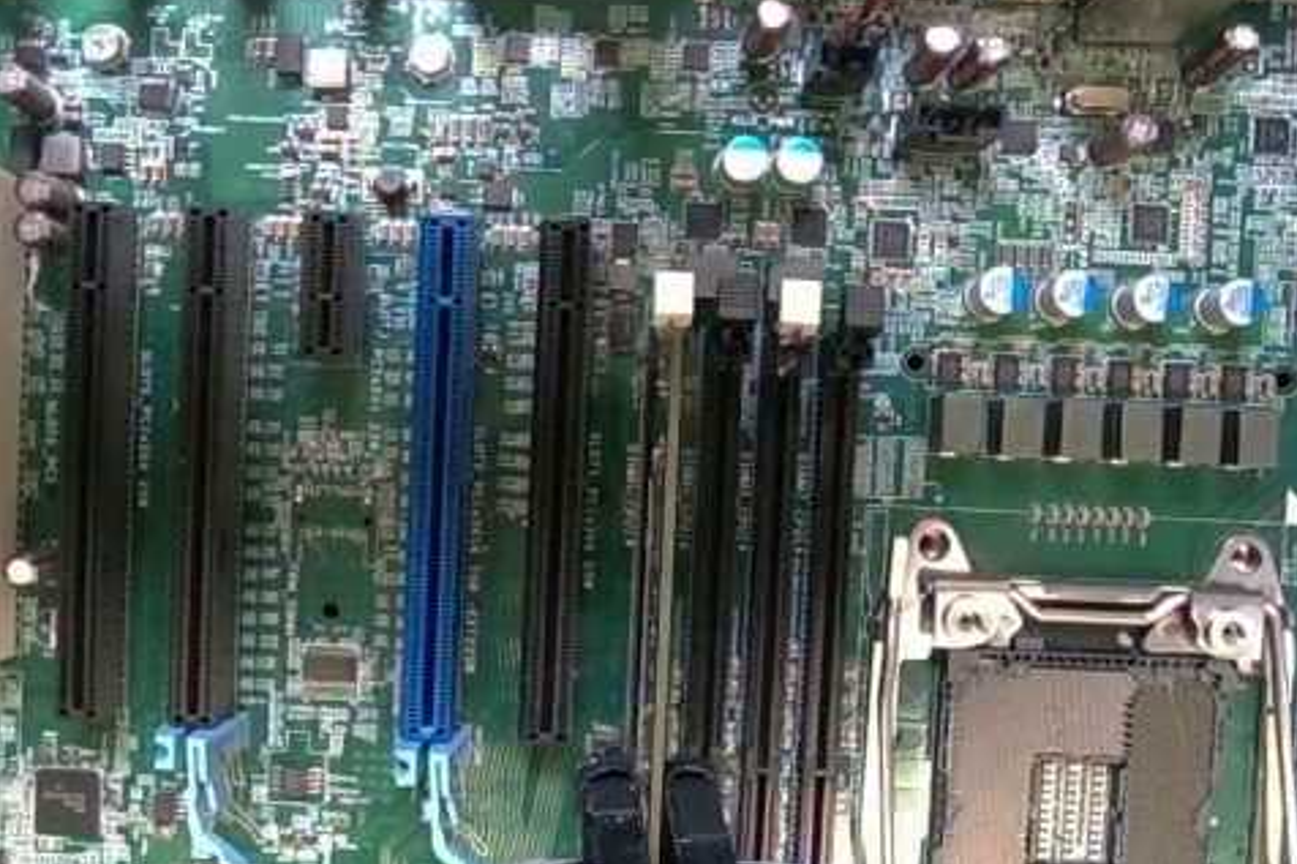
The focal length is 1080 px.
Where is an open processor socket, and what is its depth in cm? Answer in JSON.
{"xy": [1094, 772], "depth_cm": 19.2}
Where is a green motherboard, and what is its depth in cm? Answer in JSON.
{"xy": [301, 571], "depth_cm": 19.5}
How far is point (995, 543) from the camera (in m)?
0.19
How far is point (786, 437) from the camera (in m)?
0.19
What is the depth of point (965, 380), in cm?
19.2
